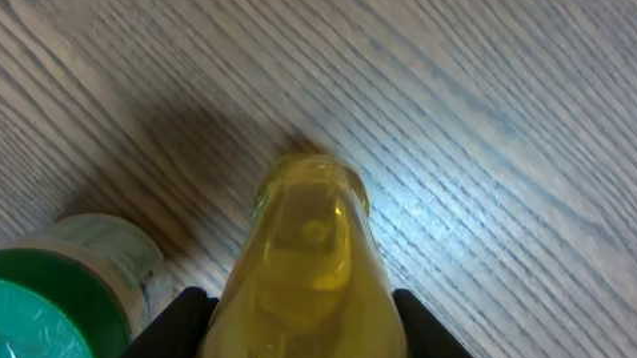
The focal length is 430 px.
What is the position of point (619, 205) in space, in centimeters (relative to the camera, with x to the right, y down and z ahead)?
(14.3, 1.2, 21.5)

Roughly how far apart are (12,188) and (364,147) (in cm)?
15.8

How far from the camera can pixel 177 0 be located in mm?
181

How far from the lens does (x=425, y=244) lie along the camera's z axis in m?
0.207

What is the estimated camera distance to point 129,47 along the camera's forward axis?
0.181 m

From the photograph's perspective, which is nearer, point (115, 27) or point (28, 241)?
point (28, 241)

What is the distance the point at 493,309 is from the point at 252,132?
14.2cm

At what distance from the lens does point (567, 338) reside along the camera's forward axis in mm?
221

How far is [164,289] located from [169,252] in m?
0.020

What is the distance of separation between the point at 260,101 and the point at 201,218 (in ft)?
0.194

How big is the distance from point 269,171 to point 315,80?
45 mm

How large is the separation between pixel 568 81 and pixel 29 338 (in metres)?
0.230

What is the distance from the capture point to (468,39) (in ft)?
0.646

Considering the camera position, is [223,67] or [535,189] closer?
[223,67]

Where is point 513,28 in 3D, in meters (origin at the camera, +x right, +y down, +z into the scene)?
(0.088, -0.069, 0.199)

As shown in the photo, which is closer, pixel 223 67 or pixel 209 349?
pixel 209 349

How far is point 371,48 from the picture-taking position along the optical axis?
193 mm

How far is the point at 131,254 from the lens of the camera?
160mm

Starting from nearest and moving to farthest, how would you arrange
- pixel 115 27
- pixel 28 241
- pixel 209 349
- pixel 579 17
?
pixel 209 349 → pixel 28 241 → pixel 115 27 → pixel 579 17

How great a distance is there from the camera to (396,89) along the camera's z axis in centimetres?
19.6

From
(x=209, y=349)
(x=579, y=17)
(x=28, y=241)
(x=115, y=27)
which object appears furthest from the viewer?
(x=579, y=17)

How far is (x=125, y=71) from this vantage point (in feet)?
0.599

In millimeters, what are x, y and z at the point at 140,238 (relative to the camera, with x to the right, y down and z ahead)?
(-75, 25, 178)
